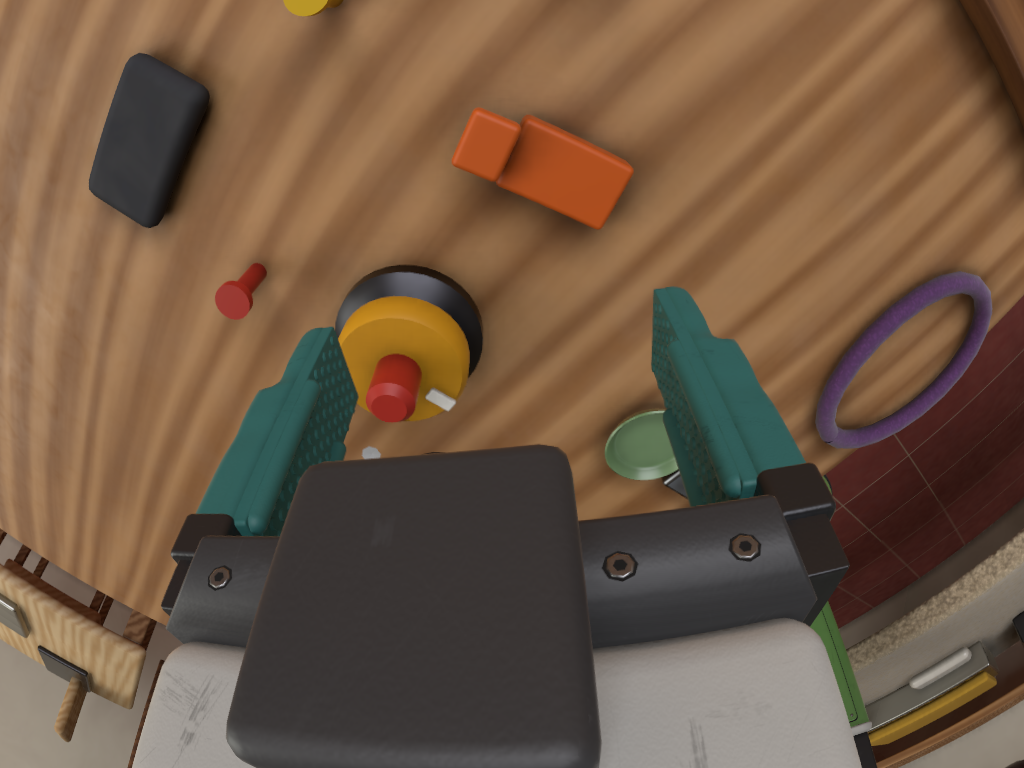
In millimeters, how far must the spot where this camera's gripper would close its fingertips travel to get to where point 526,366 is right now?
177

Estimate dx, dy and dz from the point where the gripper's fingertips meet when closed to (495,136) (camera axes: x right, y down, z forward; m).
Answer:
(-0.002, -0.099, 0.061)

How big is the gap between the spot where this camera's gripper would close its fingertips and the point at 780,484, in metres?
0.10

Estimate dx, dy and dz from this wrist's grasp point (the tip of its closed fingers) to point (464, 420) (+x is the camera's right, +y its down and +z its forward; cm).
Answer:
(-2.8, 3.7, 20.4)

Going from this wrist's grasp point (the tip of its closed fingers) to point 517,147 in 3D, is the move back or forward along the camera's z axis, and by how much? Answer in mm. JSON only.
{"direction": "forward", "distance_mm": 76}

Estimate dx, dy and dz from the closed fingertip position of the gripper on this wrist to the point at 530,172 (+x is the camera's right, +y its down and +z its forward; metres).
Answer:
(0.014, -0.090, 0.083)

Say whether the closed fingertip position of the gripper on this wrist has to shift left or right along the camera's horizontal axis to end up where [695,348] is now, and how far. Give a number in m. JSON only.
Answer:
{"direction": "right", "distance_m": 0.049}

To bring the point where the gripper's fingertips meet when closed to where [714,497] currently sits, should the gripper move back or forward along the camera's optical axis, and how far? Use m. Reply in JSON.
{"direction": "back", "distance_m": 0.053}

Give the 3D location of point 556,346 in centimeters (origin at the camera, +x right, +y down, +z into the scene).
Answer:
(2.7, -2.3, 32.5)

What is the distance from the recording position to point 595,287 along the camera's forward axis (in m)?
0.30

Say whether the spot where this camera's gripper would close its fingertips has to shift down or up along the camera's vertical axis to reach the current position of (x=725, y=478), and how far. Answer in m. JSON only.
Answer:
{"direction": "down", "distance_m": 0.029}

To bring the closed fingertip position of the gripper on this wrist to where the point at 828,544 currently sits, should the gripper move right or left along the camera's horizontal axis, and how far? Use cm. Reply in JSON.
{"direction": "right", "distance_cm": 5.7}

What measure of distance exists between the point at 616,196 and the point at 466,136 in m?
0.08

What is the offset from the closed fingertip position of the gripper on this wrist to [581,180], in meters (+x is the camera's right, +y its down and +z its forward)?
(0.039, -0.088, 0.086)

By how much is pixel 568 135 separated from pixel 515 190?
38 millimetres

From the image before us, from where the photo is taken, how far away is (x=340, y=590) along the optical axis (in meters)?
0.04

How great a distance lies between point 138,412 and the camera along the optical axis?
14.07 inches

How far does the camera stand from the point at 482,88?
0.23 meters

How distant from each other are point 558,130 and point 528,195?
0.04 metres

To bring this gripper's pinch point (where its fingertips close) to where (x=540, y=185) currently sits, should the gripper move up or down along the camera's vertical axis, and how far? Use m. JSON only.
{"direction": "up", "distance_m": 0.085}
